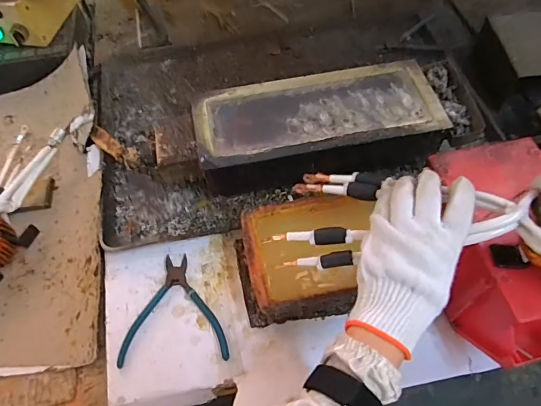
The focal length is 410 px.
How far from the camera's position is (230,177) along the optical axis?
0.55 m

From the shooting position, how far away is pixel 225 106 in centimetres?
58.4

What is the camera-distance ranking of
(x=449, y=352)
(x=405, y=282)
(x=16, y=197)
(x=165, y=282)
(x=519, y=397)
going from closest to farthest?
1. (x=405, y=282)
2. (x=449, y=352)
3. (x=165, y=282)
4. (x=16, y=197)
5. (x=519, y=397)

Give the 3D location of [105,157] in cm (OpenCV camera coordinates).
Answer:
(-25.0, -6.9, 62.7)

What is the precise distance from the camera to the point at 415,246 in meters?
0.35

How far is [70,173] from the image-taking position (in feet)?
2.13

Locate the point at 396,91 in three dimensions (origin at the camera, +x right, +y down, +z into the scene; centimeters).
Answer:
(18.1, -16.0, 59.4)

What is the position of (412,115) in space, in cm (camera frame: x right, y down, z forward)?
(19.3, -11.9, 56.5)

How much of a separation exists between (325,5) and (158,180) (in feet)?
1.76

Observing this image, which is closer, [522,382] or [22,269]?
[22,269]

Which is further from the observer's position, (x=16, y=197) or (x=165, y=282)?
(x=16, y=197)

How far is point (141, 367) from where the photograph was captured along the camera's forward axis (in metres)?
0.48

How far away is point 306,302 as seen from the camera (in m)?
0.46

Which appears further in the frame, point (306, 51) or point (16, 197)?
point (306, 51)

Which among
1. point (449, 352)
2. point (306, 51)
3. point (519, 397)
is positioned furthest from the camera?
point (519, 397)

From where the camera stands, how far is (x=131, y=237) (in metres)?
0.57

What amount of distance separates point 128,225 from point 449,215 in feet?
1.36

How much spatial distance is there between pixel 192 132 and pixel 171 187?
3.75 inches

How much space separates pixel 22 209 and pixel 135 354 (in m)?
0.30

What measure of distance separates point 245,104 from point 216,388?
1.210 feet

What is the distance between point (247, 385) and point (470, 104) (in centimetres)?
47.5

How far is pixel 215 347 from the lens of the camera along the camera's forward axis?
49.1 centimetres

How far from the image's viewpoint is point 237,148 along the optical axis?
542mm
